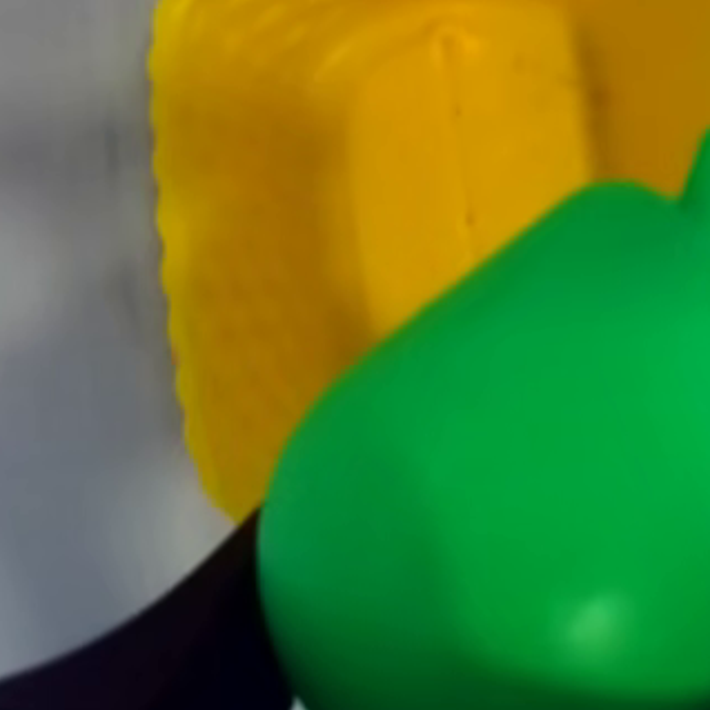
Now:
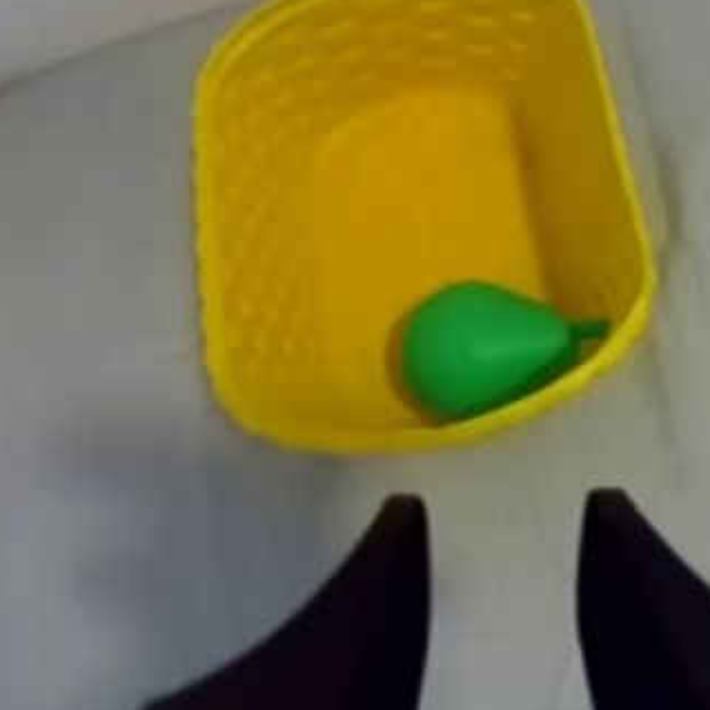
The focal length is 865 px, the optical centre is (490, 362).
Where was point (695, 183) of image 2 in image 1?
out of view
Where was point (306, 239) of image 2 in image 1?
[298, 195]
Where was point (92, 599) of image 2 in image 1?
[48, 617]
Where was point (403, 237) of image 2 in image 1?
[428, 194]
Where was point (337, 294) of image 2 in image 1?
[338, 268]
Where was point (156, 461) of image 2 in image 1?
[112, 463]
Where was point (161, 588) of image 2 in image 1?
[129, 610]
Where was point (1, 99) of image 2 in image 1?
out of view
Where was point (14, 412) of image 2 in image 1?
out of view
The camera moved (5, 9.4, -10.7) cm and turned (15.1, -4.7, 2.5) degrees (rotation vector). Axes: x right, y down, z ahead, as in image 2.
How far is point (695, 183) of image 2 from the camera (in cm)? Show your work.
Same point in image 1: out of view, so can't triangulate
Estimated depth ~ 46.3 cm
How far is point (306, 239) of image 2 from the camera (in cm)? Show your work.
Same point in image 1: (298, 195)
Lens distortion: small
Corrected for the turn = (298, 195) rotated by (-15.1, 4.7, -2.5) degrees = (372, 433)
Parallax in y = 433 - 239 = 194 px
Pixels from centre = 433 - 362 = 71 px
Depth = (focal length * move down - pixels from centre * move ahead) / parallax = (865 * 9.4 - 71 * (-10.7)) / 194 = (8131 - (-759.7)) / 194 = 8890.7 / 194 = 45.8 cm
